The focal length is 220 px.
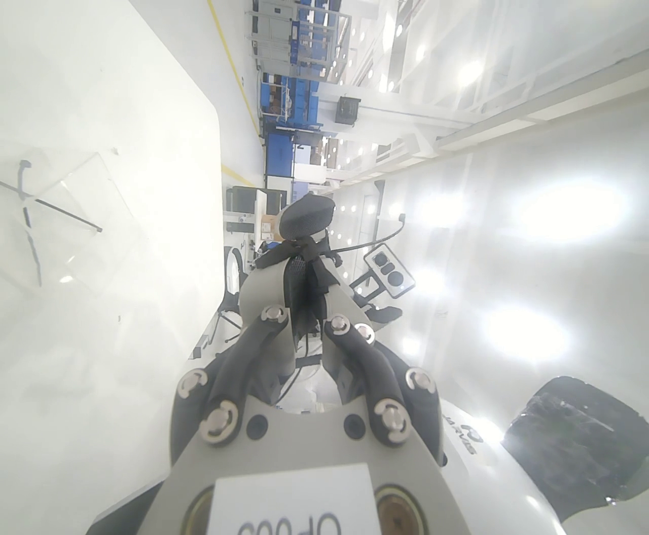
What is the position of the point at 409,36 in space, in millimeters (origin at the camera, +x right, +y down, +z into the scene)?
(2096, -4914, 4843)

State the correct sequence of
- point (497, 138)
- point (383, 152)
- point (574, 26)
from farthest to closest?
point (383, 152), point (497, 138), point (574, 26)

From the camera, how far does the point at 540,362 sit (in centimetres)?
318.2

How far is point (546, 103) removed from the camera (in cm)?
309.7

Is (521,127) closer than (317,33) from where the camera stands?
Yes

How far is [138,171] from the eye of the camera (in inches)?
12.60

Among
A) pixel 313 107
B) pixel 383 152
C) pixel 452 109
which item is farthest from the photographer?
pixel 383 152

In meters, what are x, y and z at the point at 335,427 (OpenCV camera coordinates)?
(0.006, 0.044, 0.062)

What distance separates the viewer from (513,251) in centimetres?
353.9

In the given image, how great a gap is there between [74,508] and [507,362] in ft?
15.911

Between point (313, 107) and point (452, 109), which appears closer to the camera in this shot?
point (452, 109)

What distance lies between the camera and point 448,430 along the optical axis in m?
0.399

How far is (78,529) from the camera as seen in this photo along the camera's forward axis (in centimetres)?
24.4

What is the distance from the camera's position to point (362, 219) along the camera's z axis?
680.2 cm

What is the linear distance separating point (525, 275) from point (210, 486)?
15.191ft

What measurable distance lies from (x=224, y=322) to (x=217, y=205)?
119.28 inches

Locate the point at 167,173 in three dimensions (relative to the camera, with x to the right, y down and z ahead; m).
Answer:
(-0.255, -0.162, 0.397)

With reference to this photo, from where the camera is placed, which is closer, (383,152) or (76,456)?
(76,456)

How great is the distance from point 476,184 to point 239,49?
456.8cm

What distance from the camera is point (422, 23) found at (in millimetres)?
4562

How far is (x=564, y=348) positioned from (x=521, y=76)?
392.4cm

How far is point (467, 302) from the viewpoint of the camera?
13.601 feet

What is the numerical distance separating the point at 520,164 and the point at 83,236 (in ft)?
16.694
